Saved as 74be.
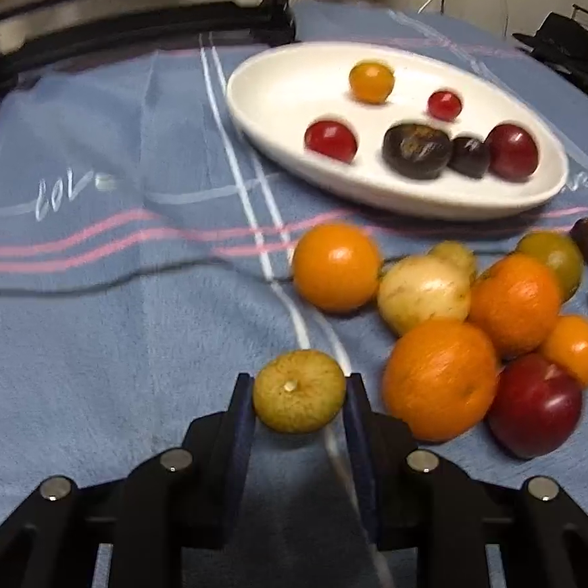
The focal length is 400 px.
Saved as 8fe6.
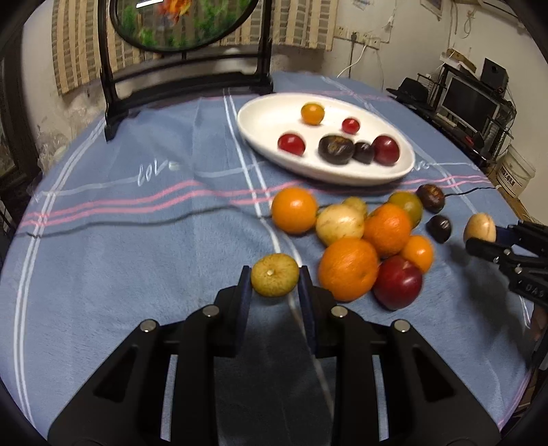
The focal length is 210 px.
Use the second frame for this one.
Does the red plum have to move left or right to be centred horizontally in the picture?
left
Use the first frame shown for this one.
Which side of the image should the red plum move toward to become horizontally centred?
left
